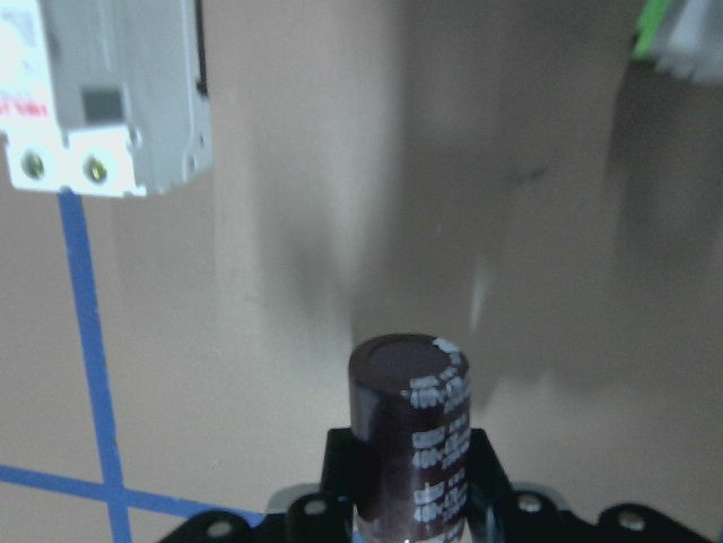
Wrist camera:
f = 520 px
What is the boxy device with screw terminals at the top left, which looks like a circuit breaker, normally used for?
It is normally used to cut off the electricity when a circuit is overloaded or has a fault.
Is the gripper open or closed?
Closed around an object
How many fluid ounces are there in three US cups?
There are 24 US fluid ounces in three US cups.
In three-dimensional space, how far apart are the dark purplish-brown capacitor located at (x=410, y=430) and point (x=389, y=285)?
56 millimetres
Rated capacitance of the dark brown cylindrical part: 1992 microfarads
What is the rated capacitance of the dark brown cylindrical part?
Its rated capacitance is 1992 microfarads.
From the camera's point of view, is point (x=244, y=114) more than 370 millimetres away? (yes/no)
no
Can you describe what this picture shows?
A dark brown cylinder with pale printing is at a black gripper over a pale surface with blue lines, with a grey and white electrical device at the top left and a blurry green and grey object at the top right.
